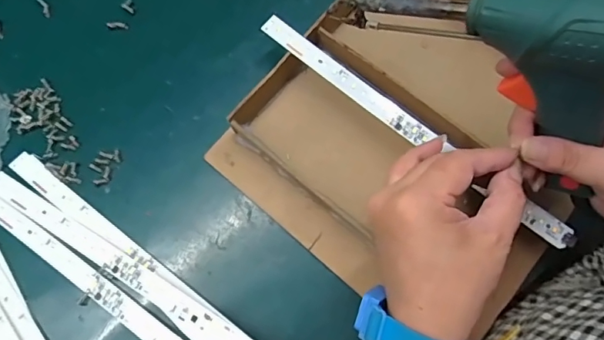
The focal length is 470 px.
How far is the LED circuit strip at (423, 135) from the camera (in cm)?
36.9
